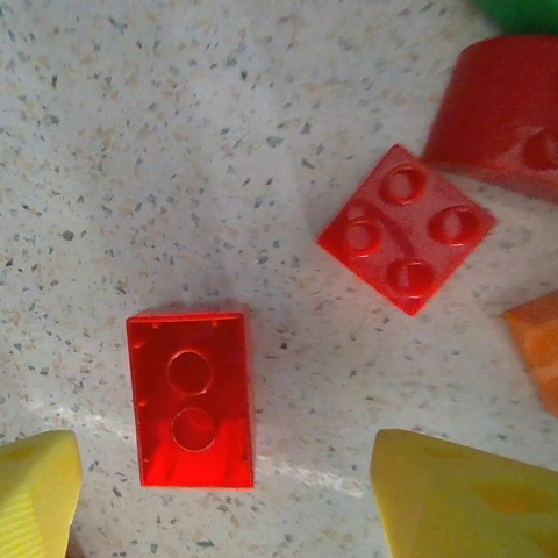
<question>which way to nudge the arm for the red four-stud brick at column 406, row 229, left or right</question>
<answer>right</answer>
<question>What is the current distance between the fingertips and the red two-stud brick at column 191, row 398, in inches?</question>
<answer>1.2 in</answer>
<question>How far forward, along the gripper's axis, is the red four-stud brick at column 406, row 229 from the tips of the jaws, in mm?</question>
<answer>37 mm</answer>
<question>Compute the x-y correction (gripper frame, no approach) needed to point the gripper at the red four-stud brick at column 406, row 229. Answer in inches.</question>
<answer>right 1.7 in, then up 1.4 in</answer>
